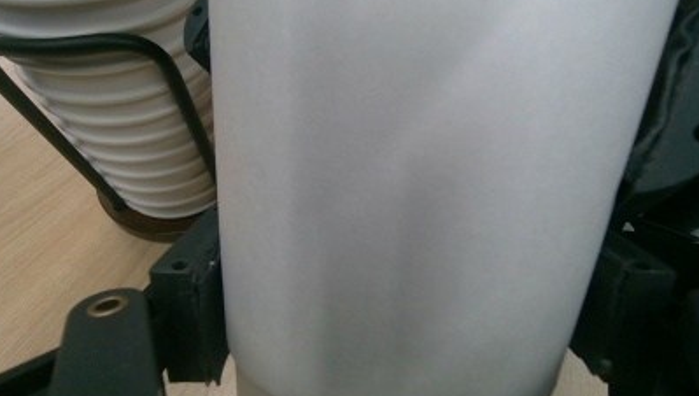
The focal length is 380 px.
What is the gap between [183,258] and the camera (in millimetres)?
71

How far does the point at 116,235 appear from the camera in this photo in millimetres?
228

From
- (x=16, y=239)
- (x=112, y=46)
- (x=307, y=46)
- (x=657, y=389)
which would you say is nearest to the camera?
(x=307, y=46)

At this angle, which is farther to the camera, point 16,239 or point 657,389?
point 16,239

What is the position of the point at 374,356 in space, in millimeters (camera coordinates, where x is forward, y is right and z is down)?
(59, 4, 25)

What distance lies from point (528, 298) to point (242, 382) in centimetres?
5.4

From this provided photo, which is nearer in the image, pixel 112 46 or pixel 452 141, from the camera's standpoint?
pixel 452 141

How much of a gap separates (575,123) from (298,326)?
0.049 metres

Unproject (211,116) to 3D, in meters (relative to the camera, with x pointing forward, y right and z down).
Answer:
(0.186, -0.068, -0.040)

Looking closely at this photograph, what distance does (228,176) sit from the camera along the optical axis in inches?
2.39

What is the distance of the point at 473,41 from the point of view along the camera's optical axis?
43mm

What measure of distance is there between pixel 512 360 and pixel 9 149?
33.9 cm

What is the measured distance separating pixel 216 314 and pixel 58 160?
261mm

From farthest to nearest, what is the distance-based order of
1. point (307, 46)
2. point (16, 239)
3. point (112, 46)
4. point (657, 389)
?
point (16, 239) > point (112, 46) > point (657, 389) > point (307, 46)

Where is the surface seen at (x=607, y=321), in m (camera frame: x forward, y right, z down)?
(0.069, 0.047, 0.023)

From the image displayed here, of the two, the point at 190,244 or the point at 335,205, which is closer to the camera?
the point at 335,205

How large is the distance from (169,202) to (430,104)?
0.655ft

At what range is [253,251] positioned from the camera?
6.0 cm

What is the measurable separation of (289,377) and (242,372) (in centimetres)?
1.3

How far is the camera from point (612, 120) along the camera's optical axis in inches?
2.04

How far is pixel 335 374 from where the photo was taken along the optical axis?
0.201 ft

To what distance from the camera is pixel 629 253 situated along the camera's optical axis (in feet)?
0.233

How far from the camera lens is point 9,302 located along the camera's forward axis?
203 mm
